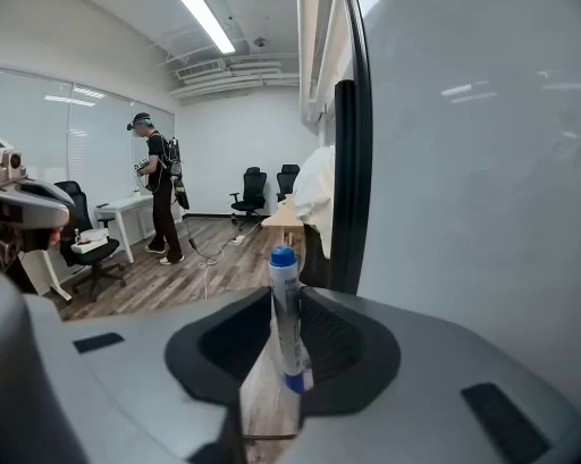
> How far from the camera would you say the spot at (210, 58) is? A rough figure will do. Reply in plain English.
From the viewpoint of this photo, the spot at (210, 58) is 1.8 m away.
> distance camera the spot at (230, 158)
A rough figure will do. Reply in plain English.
The distance between the lens and the spot at (230, 158) is 3.0 m.
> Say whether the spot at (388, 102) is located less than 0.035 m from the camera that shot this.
no
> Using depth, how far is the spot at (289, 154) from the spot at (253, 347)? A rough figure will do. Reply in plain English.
The Euclidean distance from the spot at (289, 154) to the spot at (253, 347) measures 3.2 m.
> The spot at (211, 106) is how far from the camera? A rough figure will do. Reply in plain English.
From the viewpoint of this photo, the spot at (211, 106) is 2.7 m away.
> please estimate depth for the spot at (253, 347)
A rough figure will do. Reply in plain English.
Judging by eye, the spot at (253, 347) is 0.1 m from the camera.
